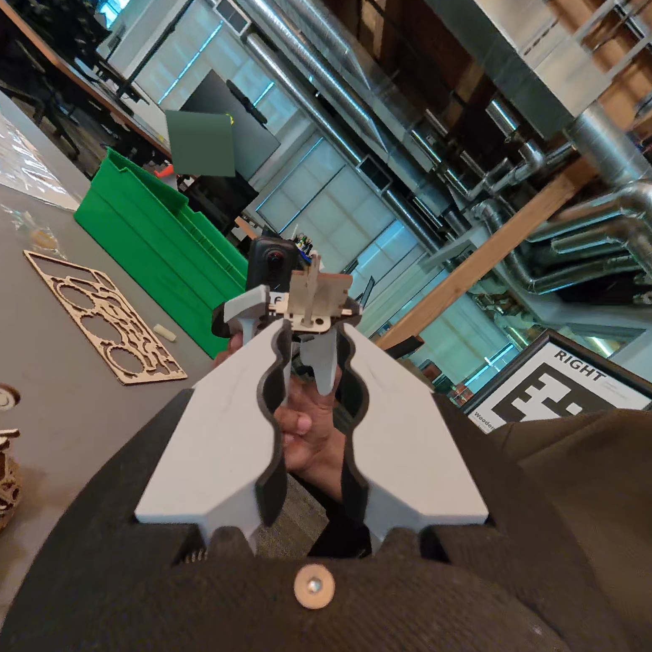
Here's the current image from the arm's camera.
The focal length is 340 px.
Report the depth difference of the spot at (272, 37) with respect to the punched-out wooden sheet at pixel (105, 320). [meters] 4.97
Is the small wooden sub-assembly at pixel (316, 302) nearer than 0.38m to the camera or not? (yes/no) yes
How far is the framed marker sign at pixel (570, 393) from me, looking through this camera, in meters? 0.67
The spot at (616, 343) and the grey table at pixel (4, 346): which of them is farther from the lens? spot at (616, 343)
Tell me how far into the scene the green bin at pixel (161, 237) sits, measured from the camera. [meters] 0.44
depth of the spot at (529, 534)
[meters] 0.06
Depth to the spot at (487, 236), please. [meters] 4.13
